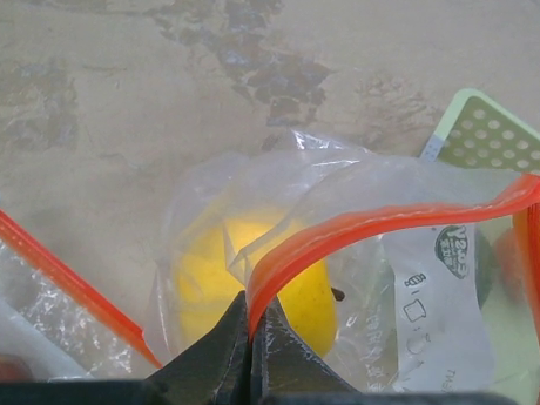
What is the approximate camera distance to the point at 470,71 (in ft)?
1.61

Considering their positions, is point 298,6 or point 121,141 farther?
point 298,6

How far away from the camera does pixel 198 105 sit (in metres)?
0.39

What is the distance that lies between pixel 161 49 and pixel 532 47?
424mm

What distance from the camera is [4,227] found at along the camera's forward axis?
258 mm

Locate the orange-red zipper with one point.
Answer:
(370,225)

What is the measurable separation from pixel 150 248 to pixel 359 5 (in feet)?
1.10

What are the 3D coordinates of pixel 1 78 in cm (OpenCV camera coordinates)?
(-20.7, -9.6, 35.9)

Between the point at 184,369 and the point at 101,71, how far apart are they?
0.35 m

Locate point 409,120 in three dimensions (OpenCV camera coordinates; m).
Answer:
(0.136, -0.080, 0.444)

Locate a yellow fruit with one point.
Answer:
[302,303]

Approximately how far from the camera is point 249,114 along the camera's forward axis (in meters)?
0.40

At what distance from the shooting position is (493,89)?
48.8 centimetres

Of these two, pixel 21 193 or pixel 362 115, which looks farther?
pixel 362 115

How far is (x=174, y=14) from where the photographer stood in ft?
1.38

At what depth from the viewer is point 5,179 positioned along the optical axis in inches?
13.08

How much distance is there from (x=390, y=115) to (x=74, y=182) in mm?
287

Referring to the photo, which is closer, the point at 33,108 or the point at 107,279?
the point at 107,279

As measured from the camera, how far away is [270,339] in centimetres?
9.8
